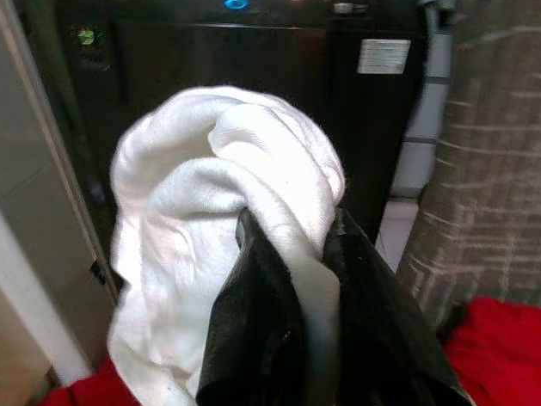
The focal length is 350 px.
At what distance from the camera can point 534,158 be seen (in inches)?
11.38

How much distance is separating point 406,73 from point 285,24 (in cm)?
17.5

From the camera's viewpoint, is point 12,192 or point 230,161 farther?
point 12,192

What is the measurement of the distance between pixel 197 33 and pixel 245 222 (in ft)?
1.48

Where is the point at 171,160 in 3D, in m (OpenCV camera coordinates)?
(-0.034, -0.015, 0.118)

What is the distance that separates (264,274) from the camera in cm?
6.3

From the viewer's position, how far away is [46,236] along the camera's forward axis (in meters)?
0.56

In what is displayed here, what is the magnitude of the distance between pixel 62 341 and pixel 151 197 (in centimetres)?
66.2

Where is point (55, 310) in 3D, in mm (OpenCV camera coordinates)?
(-370, 184, 601)

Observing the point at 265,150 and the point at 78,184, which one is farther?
the point at 78,184

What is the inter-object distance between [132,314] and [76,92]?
1.612 feet

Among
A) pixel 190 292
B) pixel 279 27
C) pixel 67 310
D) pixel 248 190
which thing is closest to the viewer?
pixel 248 190

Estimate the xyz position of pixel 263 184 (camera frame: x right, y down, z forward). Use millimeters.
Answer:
(-2, -4, 81)

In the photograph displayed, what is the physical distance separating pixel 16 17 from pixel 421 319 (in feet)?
1.97

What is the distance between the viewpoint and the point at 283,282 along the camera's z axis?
0.210 ft

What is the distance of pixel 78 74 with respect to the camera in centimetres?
49.9

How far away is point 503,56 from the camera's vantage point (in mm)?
256

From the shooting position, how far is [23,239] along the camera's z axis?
1.700ft

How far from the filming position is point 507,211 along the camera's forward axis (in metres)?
0.32

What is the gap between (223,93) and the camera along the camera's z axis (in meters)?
0.10

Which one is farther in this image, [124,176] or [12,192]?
[12,192]

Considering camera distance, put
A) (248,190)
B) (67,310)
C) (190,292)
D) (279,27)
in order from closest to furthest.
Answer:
(248,190), (190,292), (279,27), (67,310)

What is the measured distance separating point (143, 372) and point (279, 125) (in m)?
0.10
